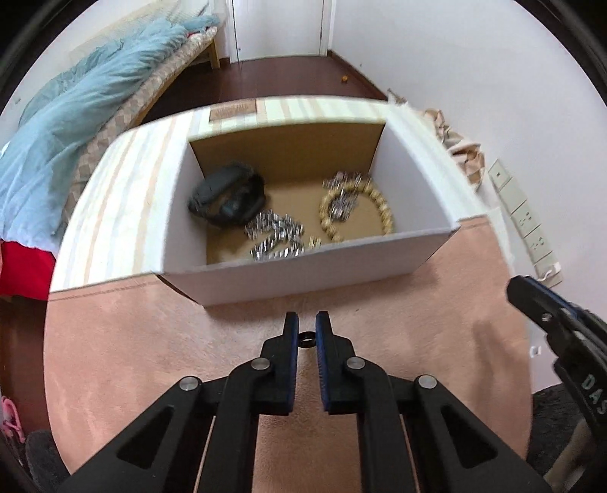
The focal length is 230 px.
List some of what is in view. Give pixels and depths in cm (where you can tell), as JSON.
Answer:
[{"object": "pink mat", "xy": [152, 341], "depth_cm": 15.2}, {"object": "silver chain", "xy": [275, 237]}, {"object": "dark band", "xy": [228, 195]}, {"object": "white box", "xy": [304, 275], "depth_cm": 14.1}, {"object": "bead bracelet", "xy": [383, 212]}]

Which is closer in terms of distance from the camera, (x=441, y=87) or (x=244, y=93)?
(x=441, y=87)

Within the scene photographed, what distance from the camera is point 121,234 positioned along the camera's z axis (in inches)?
7.67

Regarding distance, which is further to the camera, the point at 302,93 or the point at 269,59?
the point at 269,59

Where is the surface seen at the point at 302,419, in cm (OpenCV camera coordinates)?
(-0.1, 11.4, 13.5)

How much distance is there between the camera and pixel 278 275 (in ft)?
0.43

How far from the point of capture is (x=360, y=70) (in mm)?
1255

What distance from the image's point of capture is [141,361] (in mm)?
144

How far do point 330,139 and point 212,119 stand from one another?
0.22 metres

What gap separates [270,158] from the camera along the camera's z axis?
19.2 cm

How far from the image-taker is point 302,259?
0.12 m

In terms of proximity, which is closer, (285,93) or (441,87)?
(441,87)

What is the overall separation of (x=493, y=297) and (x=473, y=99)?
810mm

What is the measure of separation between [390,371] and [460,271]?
119mm

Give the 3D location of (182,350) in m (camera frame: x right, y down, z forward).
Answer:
(-0.095, 0.072, 0.152)

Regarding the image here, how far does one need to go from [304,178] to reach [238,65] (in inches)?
84.76

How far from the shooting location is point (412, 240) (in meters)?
0.12

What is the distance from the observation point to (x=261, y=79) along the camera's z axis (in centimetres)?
129.9
